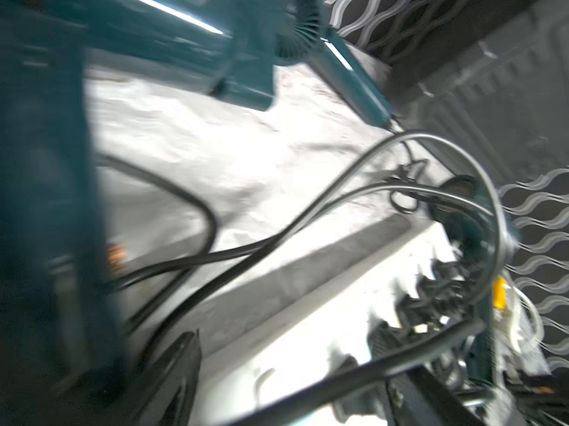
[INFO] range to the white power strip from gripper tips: 5 centimetres
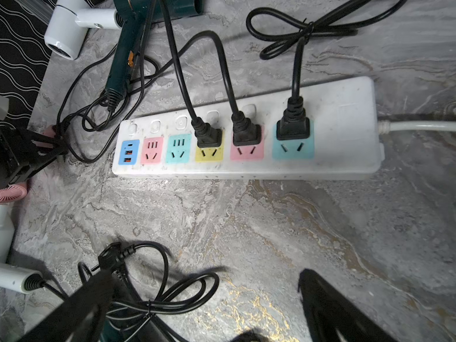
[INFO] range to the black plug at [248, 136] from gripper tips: 13 centimetres
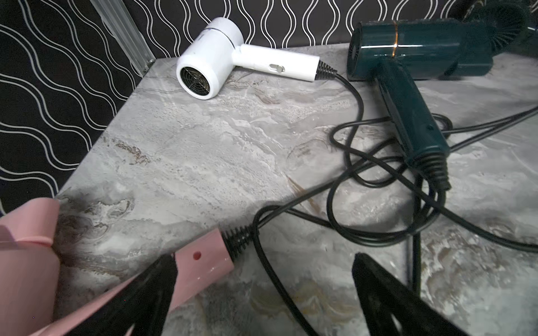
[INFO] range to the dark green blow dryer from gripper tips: 27 centimetres
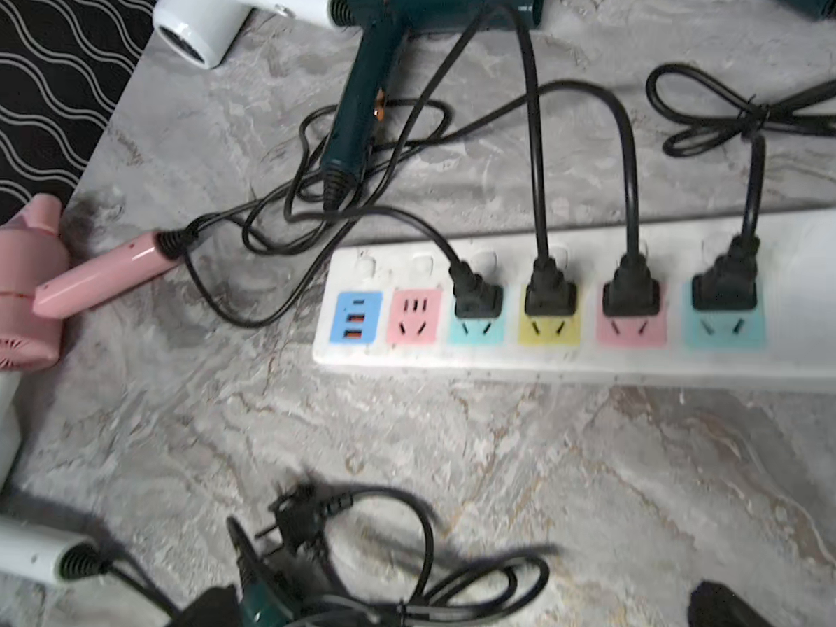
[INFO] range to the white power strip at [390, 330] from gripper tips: 21 centimetres
